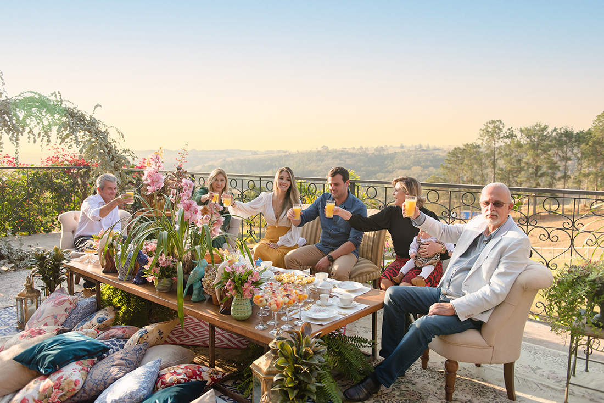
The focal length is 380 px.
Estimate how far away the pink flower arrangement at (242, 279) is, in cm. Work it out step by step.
Endpoints: (224, 268), (258, 287)
Physical size ≈ 21.8 cm
Size in pixels = √((258 - 224)² + (287 - 268)²) = 39 px
Distance from the camera = focal length · physical size / size in pixels = 380 · 21.8 / 39 = 212.4 cm
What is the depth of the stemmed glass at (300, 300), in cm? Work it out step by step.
Endpoints: (303, 285), (300, 325)
Physical size ≈ 22.1 cm
Size in pixels = √((303 - 300)² + (325 - 285)²) = 40 px
Distance from the camera = focal length · physical size / size in pixels = 380 · 22.1 / 40 = 209.9 cm
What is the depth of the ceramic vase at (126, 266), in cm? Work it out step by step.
Endpoints: (120, 252), (123, 280)
Physical size ≈ 21.1 cm
Size in pixels = √((123 - 120)² + (280 - 252)²) = 28 px
Distance from the camera = focal length · physical size / size in pixels = 380 · 21.1 / 28 = 286.4 cm
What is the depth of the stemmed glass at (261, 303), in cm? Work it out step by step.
Endpoints: (260, 291), (260, 330)
Physical size ≈ 20.3 cm
Size in pixels = 330 - 291 = 39 px
Distance from the camera = focal length · physical size / size in pixels = 380 · 20.3 / 39 = 197.8 cm
